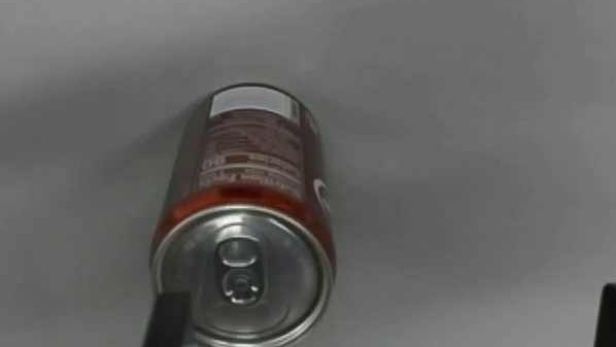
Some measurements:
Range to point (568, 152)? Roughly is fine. around 32 cm
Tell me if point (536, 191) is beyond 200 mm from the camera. yep
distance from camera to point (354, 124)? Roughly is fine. around 31 cm
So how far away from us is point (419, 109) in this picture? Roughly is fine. around 31 cm
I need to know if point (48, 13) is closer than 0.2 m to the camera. nope
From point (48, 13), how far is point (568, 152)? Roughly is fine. around 22 cm
